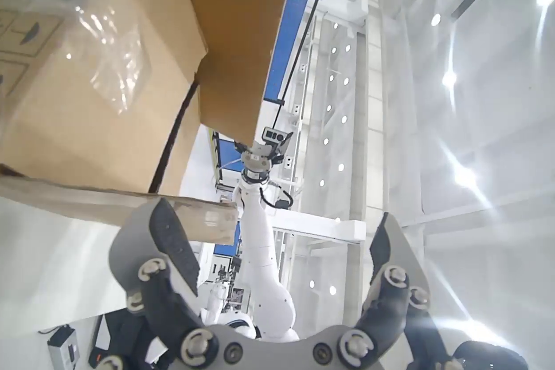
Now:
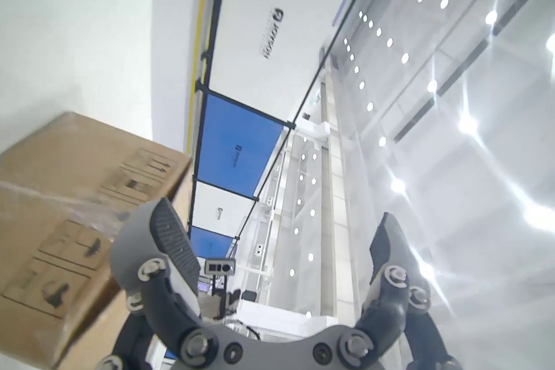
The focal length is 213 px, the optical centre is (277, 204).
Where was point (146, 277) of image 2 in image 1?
on the gripper
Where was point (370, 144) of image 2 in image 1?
[420, 25]
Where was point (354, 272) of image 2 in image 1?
[386, 180]
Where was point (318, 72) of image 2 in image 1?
out of view
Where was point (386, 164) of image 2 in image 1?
[437, 51]
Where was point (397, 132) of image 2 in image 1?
[456, 6]
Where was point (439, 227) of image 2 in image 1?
[490, 128]
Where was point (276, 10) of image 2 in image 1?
out of view
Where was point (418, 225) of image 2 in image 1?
[467, 126]
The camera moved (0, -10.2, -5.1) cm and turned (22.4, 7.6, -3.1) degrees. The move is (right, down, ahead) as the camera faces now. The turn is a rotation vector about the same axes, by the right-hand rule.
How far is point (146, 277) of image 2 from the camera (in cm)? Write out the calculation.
Same point in image 1: it moves with the camera, so can't triangulate
Depth by eye ≈ 7.4 cm
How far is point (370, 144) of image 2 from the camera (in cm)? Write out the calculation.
Same point in image 1: (420, 25)
Lens distortion: too large to triangulate
Depth by eye ≈ 562.5 cm
